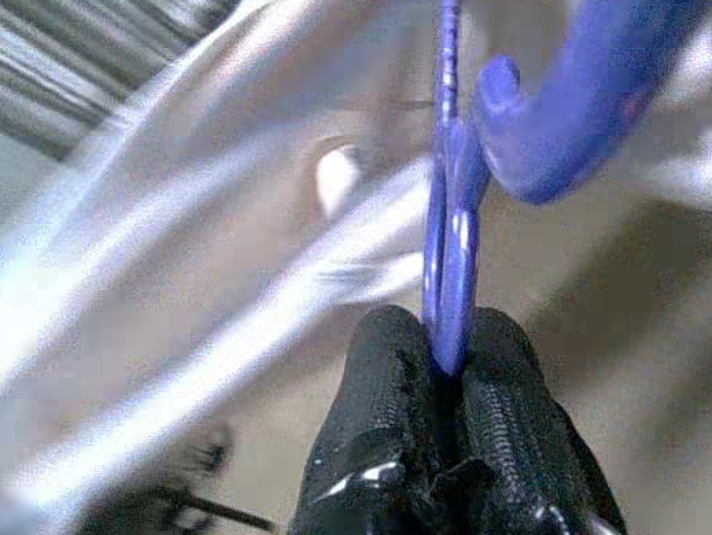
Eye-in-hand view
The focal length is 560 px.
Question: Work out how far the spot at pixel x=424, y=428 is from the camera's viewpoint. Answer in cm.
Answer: about 6.2 centimeters

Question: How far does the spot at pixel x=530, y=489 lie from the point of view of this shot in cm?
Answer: about 5.5 centimeters

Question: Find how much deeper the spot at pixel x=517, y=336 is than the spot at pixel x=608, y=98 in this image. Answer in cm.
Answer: about 3.5 centimeters

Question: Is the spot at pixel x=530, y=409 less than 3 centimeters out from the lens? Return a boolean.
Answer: false

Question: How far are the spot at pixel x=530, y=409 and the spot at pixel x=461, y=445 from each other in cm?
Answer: about 0.9 centimeters

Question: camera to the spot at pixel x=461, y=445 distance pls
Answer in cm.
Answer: about 6.5 centimeters

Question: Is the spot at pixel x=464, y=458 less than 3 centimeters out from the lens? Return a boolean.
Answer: false

